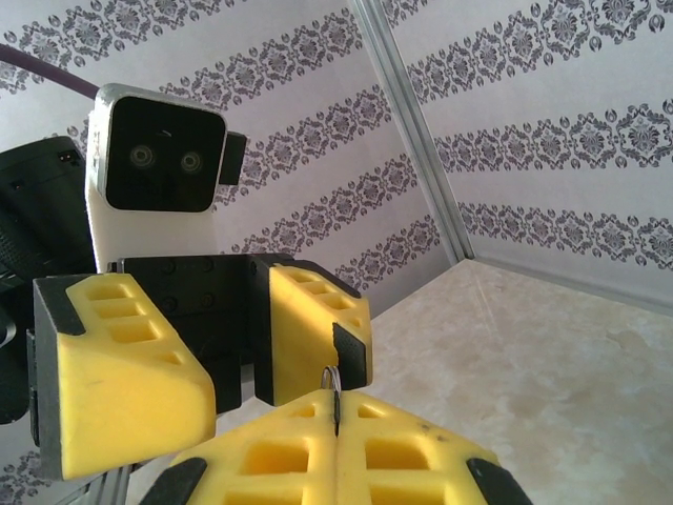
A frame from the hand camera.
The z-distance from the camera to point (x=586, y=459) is 0.372 m.
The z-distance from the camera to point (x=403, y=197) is 0.811 m.
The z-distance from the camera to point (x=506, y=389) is 0.483 m.
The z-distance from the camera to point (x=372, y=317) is 0.826 m.
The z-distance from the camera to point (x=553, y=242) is 0.635 m.
